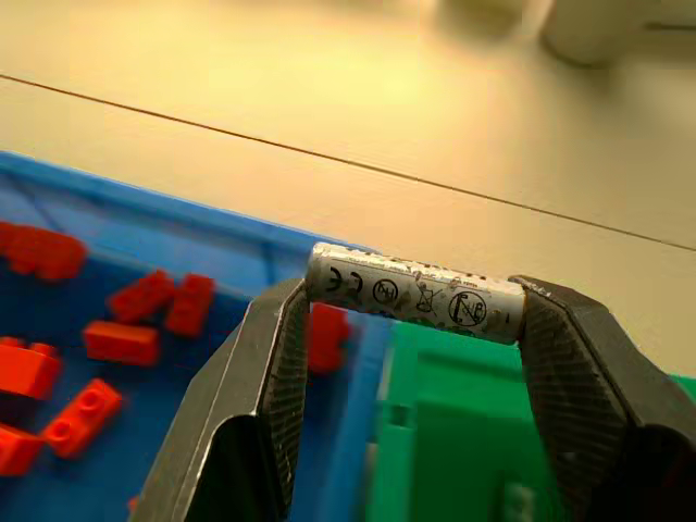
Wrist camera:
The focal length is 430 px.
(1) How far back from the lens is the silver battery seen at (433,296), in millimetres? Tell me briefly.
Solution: The range from the camera to the silver battery seen at (433,296) is 92 millimetres.
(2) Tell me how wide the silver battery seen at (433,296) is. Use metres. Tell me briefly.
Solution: The true width of the silver battery seen at (433,296) is 0.013 metres.
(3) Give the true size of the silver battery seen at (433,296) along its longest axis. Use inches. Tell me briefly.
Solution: The actual length of the silver battery seen at (433,296) is close to 1.8 inches.
